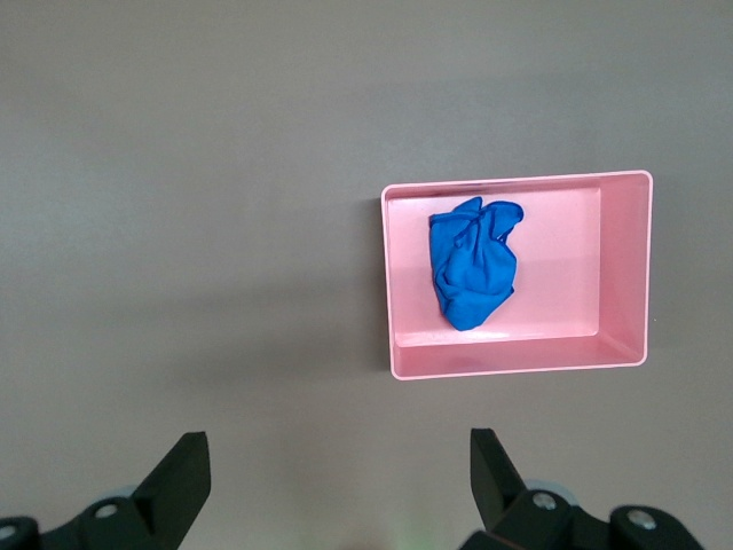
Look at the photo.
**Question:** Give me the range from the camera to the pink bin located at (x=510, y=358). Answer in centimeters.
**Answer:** 59.5cm

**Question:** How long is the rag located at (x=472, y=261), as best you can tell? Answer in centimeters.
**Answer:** 17.7cm

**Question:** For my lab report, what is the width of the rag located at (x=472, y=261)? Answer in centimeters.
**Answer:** 11.6cm

